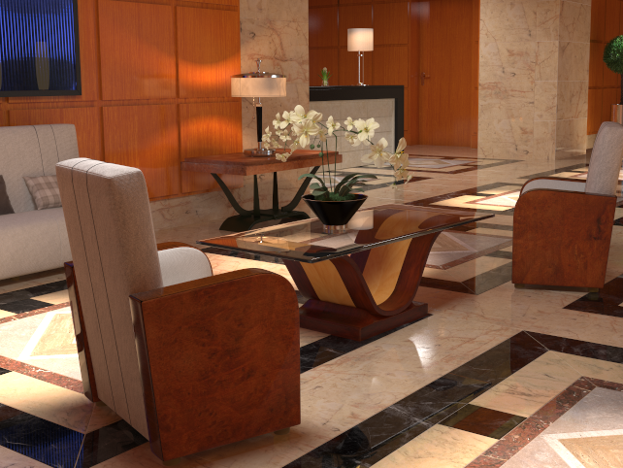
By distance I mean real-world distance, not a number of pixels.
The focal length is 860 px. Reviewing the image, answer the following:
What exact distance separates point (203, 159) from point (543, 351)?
3.74m

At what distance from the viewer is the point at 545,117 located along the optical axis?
510 inches

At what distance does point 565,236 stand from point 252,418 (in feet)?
8.73

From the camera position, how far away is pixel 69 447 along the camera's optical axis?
9.74 ft

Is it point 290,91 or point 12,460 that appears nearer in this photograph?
point 12,460

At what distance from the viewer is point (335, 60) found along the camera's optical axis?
1678cm

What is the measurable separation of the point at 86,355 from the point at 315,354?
1.10 m

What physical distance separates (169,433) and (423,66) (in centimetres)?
1402

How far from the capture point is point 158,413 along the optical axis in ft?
8.87

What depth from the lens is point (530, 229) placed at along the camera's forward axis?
4.95 m

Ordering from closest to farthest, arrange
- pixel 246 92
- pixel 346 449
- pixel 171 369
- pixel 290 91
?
pixel 171 369 < pixel 346 449 < pixel 246 92 < pixel 290 91

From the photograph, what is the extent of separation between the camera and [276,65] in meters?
8.16

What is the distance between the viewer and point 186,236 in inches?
272

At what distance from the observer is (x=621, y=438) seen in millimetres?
2966

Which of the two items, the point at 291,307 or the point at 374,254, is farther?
the point at 374,254

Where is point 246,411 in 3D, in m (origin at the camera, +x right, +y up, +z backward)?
(-0.21, -0.59, -2.88)

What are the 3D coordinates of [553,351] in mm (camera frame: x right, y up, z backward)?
(1099, -535, -3903)

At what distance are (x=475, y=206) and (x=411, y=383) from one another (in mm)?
5050

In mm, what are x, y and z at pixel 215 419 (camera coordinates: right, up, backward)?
(-309, -601, -2820)

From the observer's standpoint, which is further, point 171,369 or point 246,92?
point 246,92

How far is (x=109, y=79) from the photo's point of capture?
6572 mm

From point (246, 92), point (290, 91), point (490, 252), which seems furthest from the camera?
point (290, 91)

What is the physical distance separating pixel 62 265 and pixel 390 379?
276 centimetres
